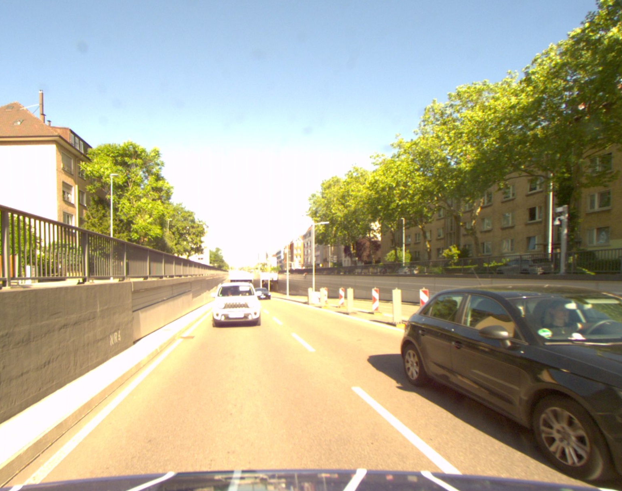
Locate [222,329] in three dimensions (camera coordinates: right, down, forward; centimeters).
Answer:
(-336, 313, 1305)

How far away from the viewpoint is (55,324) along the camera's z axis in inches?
170

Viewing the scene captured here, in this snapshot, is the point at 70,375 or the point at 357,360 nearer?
the point at 70,375

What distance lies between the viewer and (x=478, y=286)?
24.0 m

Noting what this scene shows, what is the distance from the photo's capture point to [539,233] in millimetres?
39419

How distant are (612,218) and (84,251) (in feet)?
122

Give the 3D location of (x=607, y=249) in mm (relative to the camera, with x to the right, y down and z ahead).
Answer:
(21707, 594, 33051)

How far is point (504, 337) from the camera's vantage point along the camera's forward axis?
5333 mm

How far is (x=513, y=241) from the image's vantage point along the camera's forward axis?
42766 millimetres

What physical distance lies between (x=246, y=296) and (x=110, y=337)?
8770 millimetres

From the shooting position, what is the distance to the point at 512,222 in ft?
141

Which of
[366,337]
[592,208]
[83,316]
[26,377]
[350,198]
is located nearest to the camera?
[26,377]

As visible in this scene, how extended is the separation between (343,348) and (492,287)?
16.3 meters

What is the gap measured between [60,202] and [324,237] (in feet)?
151

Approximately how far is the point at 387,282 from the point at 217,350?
97.4ft

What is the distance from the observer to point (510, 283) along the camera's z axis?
70.7ft

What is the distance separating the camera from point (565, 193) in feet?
95.9

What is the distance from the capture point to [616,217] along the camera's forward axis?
32.6 metres

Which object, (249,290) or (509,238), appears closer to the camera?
(249,290)

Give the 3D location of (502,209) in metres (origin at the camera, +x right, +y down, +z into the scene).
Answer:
(19.41, -3.45, 44.44)

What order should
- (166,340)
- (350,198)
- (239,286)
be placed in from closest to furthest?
(166,340) → (239,286) → (350,198)

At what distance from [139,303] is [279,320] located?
854 centimetres

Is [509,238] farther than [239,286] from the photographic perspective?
Yes
